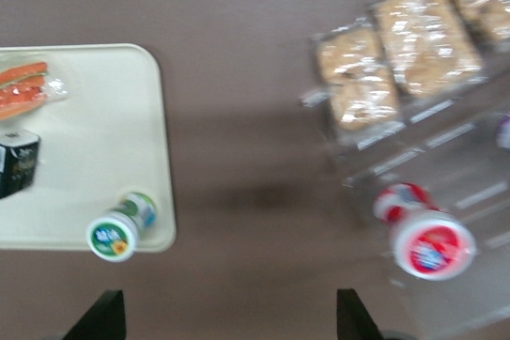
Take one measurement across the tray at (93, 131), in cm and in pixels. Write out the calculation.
Physical span ≈ 27.7 cm
Edge pixels: (63, 46), (63, 250)
Span in pixels = 250 − 46 = 204 px
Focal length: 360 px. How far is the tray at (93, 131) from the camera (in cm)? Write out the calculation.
Distance = focal length × physical span / span in pixels = 360 × 27.7 / 204 = 48.9 cm
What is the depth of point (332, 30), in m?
0.396
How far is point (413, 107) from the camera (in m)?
0.412
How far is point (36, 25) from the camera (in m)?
0.419
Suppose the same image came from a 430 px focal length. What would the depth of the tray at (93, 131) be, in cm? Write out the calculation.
Distance = focal length × physical span / span in pixels = 430 × 27.7 / 204 = 58.4 cm
